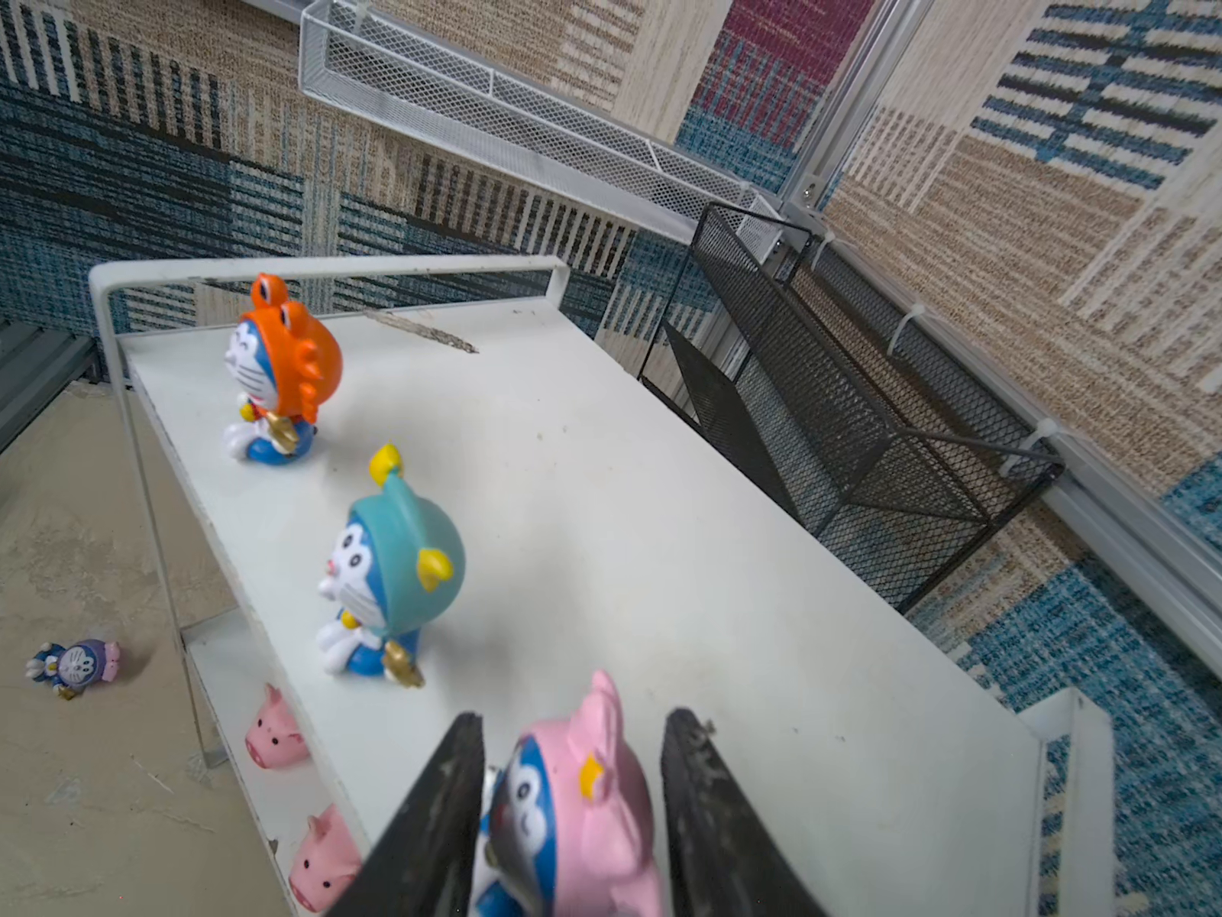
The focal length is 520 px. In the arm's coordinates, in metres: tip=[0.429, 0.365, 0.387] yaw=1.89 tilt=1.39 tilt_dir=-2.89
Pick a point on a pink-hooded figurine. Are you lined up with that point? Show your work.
Pink-hooded figurine: at (595, 793)
Where the gripper would land if lowered vertically: (569, 746)
Gap right in the picture ≈ -0.001 m
Gap up in the picture ≈ -0.013 m
Picture right, in the arm's axes = (cos(yaw), sin(yaw)) = (cos(1.89), sin(1.89)) = (-0.314, 0.949)
Picture up, in the arm's axes = (-sin(yaw), cos(yaw)) = (-0.949, -0.314)
Move = gap right * picture right + gap up * picture up = -0.001 * (-0.314, 0.949) + (-0.013) * (-0.949, -0.314) = (0.013, 0.003) m
New position = tip + move = (0.429, 0.365) + (0.013, 0.003) = (0.442, 0.368) m
Distance to move = sqrt(0.013^2 + 0.003^2) = 0.013 m
Lined up (within 0.02 m)? 0.013 < 0.02, so yes
